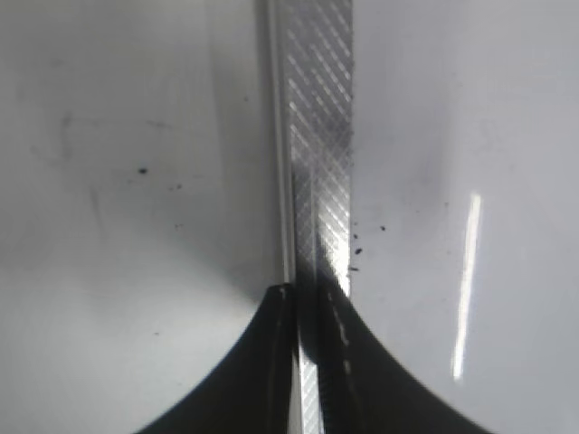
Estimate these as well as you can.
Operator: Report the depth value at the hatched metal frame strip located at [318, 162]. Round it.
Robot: Its depth is about 10 cm.
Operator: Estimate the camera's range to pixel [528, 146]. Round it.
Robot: Depth: 12 cm.
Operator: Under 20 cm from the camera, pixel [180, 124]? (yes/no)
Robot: Yes
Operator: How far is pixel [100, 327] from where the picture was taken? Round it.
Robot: Its depth is about 11 cm.
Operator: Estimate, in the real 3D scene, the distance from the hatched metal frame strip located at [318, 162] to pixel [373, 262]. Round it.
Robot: Best guess: 3 cm.
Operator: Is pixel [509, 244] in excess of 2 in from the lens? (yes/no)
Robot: Yes
